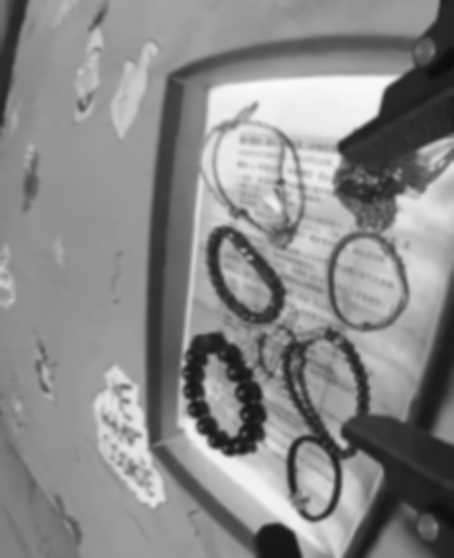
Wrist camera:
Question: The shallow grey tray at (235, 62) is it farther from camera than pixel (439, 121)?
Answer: yes

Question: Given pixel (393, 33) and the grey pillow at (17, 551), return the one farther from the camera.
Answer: the grey pillow at (17, 551)

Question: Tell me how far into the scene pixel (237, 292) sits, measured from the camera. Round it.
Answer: approx. 25 cm

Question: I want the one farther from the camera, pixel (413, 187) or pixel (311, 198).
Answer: pixel (311, 198)

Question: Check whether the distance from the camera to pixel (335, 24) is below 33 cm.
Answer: yes

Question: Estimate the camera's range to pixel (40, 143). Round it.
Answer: approx. 58 cm

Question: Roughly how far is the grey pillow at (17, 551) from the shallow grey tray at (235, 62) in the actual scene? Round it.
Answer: approx. 108 cm

